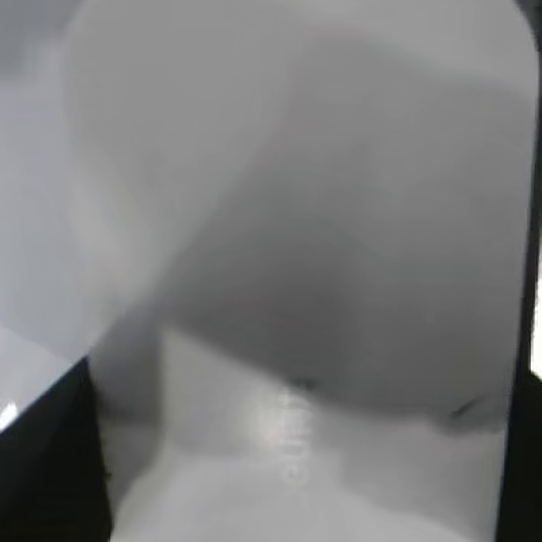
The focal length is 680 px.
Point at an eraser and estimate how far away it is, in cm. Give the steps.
Pixel: (308, 220)
Opposite edges: (116, 282), (523, 282)
Size in the image = 523 - 116 = 407 px
Actual size ≈ 5.6 cm
Distance from the camera = focal length × actual size / size in the image = 680 × 5.6 / 407 = 9.4 cm
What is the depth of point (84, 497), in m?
0.097
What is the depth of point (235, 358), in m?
0.098
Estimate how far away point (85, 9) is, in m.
0.089
